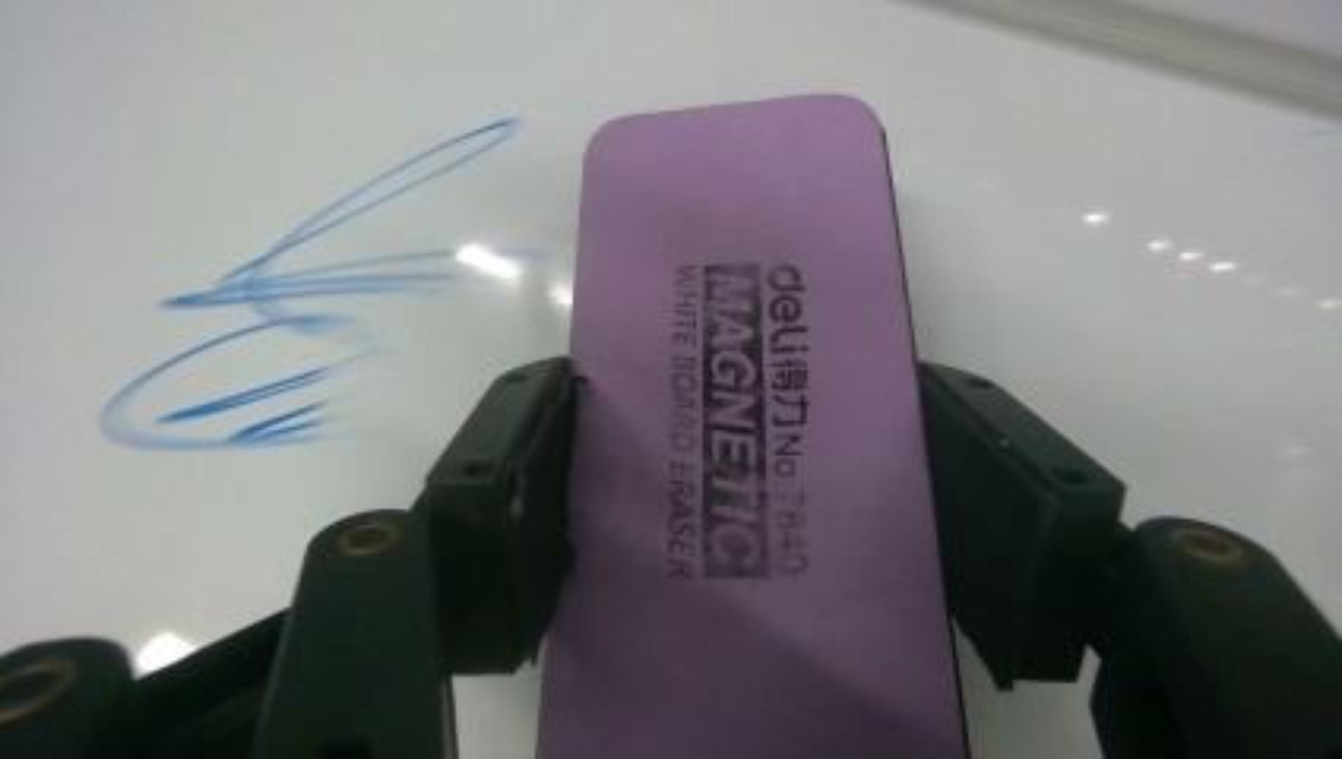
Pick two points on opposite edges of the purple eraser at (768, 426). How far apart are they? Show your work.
Physical size ≈ 4.1 cm
Opposite edges: (580, 426), (919, 426)
Size in pixels = 919 − 580 = 339 px
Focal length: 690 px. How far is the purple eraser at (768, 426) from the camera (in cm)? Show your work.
Distance from the camera = focal length × physical size / size in pixels = 690 × 4.1 / 339 = 8.3 cm
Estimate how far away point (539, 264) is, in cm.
14.3
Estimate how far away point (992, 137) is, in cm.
14.8
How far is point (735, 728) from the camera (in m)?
0.07
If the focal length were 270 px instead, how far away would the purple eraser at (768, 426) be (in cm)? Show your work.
Distance from the camera = focal length × physical size / size in pixels = 270 × 4.1 / 339 = 3.3 cm
